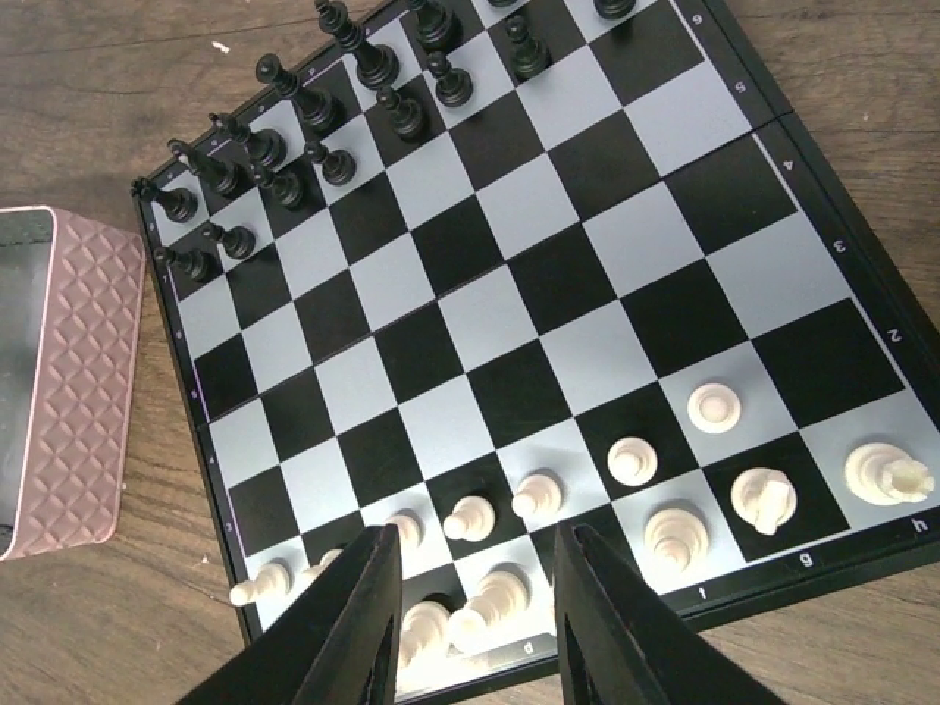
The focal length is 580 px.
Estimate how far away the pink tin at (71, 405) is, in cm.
28.3
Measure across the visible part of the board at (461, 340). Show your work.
Actual size ≈ 28.1 cm
Edges: (190, 419), (864, 223)
Size in pixels = √((864 − 190)² + (419 − 223)²) = 702 px
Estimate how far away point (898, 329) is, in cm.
17.0
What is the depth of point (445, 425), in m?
0.221
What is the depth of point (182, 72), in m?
0.326
